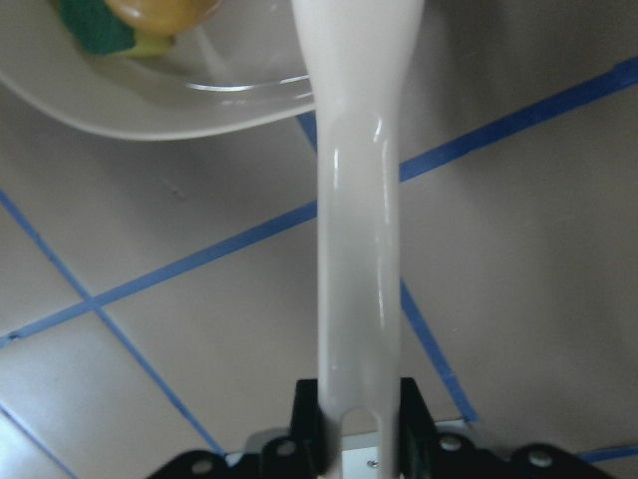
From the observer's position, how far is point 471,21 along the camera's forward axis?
0.670 ft

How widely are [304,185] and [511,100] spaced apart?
0.12 metres

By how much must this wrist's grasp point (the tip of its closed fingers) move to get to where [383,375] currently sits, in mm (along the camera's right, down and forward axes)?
(6, -20, -26)

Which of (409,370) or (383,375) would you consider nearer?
(383,375)

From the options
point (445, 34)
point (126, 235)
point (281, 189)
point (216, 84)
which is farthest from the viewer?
point (126, 235)

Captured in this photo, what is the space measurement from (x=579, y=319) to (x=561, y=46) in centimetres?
15.4

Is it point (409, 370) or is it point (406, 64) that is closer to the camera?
point (406, 64)

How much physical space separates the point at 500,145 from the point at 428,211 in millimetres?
51

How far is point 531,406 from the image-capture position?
31.0 centimetres

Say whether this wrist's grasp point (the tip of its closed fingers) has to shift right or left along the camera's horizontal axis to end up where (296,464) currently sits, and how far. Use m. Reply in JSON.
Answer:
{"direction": "left", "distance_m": 0.017}

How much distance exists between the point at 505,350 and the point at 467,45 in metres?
0.19

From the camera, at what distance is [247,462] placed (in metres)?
0.11

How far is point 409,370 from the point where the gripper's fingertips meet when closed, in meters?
0.17

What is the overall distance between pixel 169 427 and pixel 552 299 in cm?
34.4

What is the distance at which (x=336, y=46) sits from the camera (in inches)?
5.14

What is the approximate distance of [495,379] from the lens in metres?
0.30

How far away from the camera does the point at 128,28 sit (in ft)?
0.76

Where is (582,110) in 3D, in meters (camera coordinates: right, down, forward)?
(0.119, -0.058, 0.212)

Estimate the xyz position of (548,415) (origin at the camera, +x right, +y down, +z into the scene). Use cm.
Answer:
(15.1, 12.1, 31.0)

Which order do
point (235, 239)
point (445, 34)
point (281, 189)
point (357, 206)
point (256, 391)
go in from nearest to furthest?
point (357, 206) < point (445, 34) < point (281, 189) < point (235, 239) < point (256, 391)

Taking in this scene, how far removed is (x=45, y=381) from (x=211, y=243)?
0.864 ft

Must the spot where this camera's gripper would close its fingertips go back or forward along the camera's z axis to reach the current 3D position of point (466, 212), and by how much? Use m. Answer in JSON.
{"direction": "forward", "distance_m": 0.092}

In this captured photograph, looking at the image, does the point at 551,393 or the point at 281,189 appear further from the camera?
the point at 551,393

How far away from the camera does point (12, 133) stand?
29.7 centimetres

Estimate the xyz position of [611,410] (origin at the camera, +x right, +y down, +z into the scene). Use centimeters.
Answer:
(18.5, 11.2, 29.5)

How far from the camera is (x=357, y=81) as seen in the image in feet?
0.43

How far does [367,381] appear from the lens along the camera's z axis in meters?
0.13
